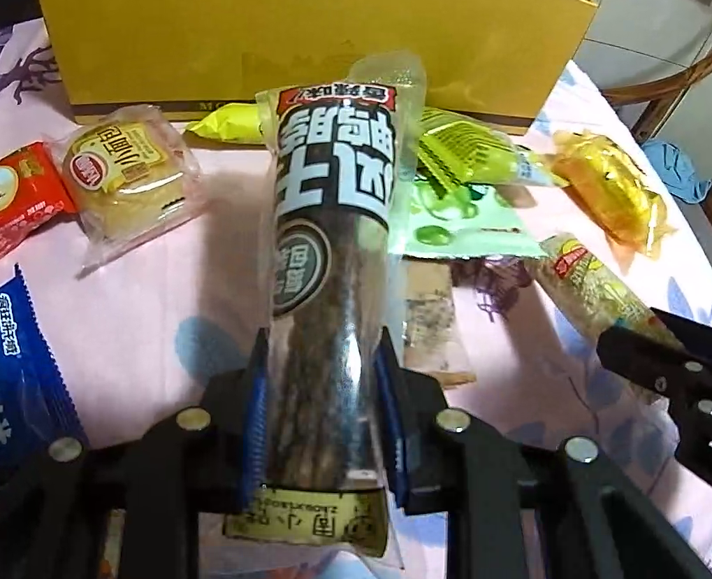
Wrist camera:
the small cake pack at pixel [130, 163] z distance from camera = 6.9 inches
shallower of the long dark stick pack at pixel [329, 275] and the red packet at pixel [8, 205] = the long dark stick pack
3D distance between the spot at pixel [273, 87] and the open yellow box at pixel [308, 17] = 2.0 inches
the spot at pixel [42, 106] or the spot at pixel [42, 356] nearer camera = the spot at pixel [42, 356]
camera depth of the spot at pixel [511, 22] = 7.8 inches
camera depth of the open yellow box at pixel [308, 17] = 7.2 inches
